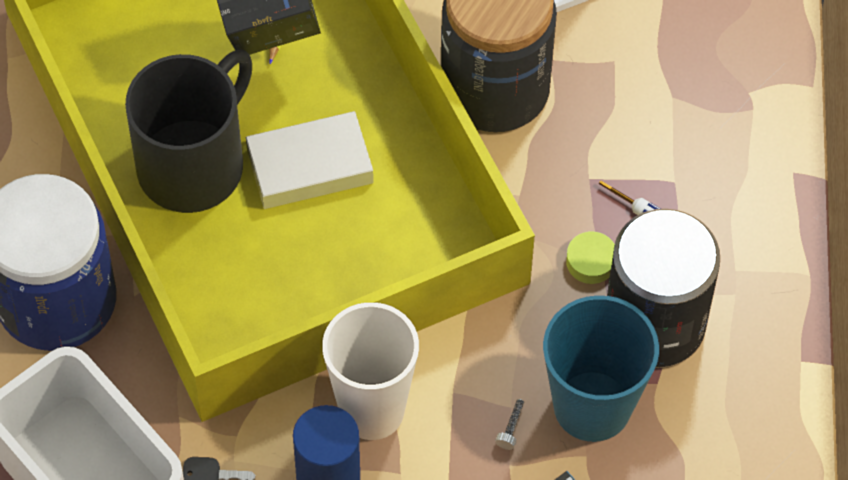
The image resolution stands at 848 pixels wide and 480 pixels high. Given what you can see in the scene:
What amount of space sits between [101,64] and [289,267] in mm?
227

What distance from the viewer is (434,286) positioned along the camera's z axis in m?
1.980

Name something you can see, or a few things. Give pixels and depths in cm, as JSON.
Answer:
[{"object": "jar", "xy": [53, 264], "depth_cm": 192.4}, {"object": "cap", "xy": [590, 257], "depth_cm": 204.5}]

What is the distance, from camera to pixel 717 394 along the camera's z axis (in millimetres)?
2009

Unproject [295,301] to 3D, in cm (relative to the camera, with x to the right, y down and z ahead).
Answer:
(-9.3, 4.5, 203.8)

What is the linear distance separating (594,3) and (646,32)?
0.047 meters

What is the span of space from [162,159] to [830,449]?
51.7 centimetres

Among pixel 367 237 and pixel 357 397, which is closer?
pixel 357 397

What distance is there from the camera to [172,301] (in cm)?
203.8

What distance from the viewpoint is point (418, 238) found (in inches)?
81.24

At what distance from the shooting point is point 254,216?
2071 millimetres

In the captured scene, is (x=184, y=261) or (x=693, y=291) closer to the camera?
(x=693, y=291)

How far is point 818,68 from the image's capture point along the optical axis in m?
2.138

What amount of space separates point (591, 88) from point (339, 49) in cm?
19.4

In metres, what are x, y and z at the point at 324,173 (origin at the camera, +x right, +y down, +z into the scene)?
(-0.073, -0.049, 2.065)

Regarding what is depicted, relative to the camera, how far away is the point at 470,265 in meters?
1.978

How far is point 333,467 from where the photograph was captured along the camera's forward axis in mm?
1906
